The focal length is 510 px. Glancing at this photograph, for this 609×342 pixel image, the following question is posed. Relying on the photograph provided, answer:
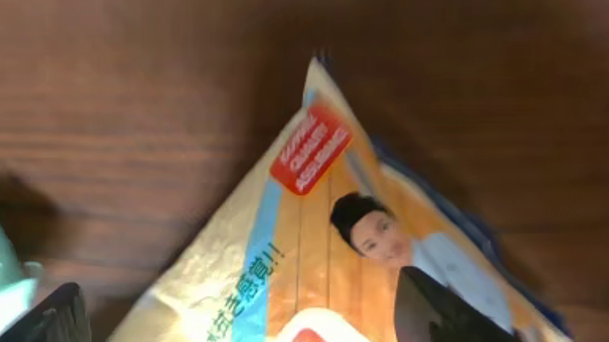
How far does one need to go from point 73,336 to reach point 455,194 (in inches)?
6.94

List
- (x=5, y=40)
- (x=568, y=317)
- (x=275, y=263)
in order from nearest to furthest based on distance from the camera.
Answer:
(x=275, y=263) → (x=5, y=40) → (x=568, y=317)

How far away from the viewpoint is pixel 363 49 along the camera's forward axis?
228 millimetres

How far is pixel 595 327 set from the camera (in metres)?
0.23

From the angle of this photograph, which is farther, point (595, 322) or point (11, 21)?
point (595, 322)

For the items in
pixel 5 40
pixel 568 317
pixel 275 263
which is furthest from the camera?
pixel 568 317

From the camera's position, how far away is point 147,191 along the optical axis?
0.21 m

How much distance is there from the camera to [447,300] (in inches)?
3.38

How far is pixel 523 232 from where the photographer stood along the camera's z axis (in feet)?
0.76

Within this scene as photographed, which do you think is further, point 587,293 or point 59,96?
point 587,293

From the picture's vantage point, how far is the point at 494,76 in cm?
23.5

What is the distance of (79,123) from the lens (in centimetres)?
20.8

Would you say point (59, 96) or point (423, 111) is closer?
point (59, 96)

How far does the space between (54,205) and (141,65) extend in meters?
0.07

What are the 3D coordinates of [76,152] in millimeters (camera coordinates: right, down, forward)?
(-97, -8, 207)

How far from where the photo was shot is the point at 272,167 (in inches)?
6.36

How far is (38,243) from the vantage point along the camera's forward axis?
0.20m

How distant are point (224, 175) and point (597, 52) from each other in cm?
17.3

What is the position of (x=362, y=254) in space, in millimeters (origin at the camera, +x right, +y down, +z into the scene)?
(16, 24, 153)

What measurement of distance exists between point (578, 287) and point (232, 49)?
176mm

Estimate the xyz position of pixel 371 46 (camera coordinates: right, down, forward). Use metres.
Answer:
(0.029, -0.055, 0.229)

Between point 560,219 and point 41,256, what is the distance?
0.22m

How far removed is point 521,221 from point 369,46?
9.8 centimetres
